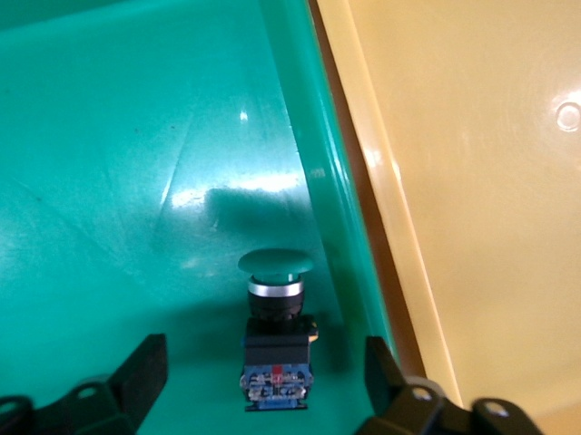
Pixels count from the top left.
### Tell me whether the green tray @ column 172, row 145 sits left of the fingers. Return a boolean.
true

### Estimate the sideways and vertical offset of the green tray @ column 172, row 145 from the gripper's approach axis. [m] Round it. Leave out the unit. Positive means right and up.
[-0.06, +0.10]

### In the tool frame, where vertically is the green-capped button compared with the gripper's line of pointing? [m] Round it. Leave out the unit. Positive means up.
+0.03

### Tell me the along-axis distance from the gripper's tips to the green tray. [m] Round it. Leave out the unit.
0.04

